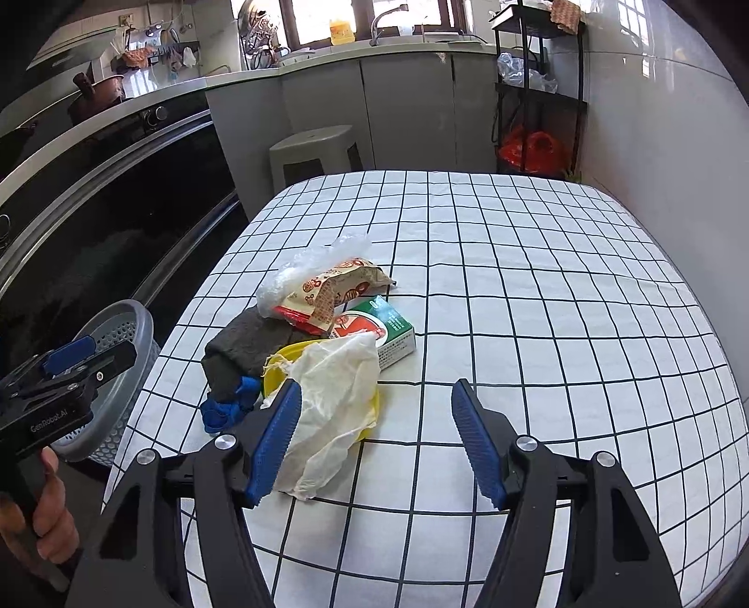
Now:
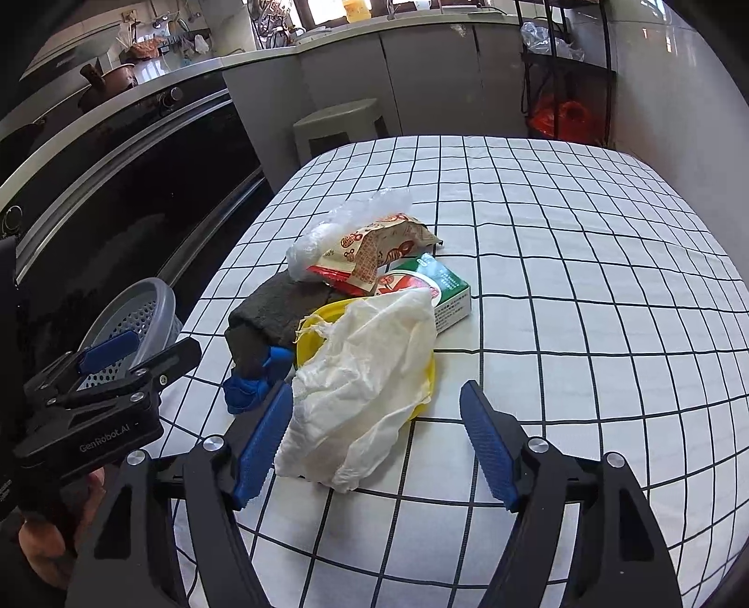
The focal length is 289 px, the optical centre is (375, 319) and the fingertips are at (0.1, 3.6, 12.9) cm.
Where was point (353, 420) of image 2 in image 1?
[309, 440]
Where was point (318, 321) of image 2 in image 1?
[281, 359]
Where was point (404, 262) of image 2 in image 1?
[359, 302]
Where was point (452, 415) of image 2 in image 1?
[396, 437]
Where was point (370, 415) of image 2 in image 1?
[323, 437]
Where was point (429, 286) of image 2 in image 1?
[377, 327]
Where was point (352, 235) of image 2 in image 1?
[312, 281]
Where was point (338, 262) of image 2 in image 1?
[300, 304]
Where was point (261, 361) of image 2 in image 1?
[234, 388]
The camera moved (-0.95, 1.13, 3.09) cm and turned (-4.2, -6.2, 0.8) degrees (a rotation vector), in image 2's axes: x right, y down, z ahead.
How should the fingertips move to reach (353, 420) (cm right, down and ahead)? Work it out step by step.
Match in image 1: (309, 440)
Lens distortion: small
Without the rotation = (309, 440) rotated by (4.2, 6.2, -0.8) degrees = (344, 415)
Parallax in x = 344 − 353 = -9 px, too small to triangulate
Depth by eye ≈ 12.1 cm
Right of the camera ≈ -1.0 cm
Down from the camera ≈ 4.4 cm
Offset = (right, down, depth) − fingertips = (-1.0, 4.4, 12.1) − (0.1, 3.6, 12.9) = (-1.1, 0.8, -0.8) cm
Between the fingers? yes
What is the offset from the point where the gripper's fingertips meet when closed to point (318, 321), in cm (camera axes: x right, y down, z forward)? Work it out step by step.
Match in image 1: (281, 359)
Lens distortion: too large to triangulate
Depth by eye ≈ 13.5 cm
Right of the camera = (x − centre x) × depth / focal length = (318 − 375) × 13.5 / 289 = -2.7 cm
Down from the camera = (y − centre y) × depth / focal length = (321 − 319) × 13.5 / 289 = 0.1 cm
Offset = (right, down, depth) − fingertips = (-2.7, 0.1, 13.5) − (0.1, 3.6, 12.9) = (-2.8, -3.5, 0.6) cm
Between the fingers? no
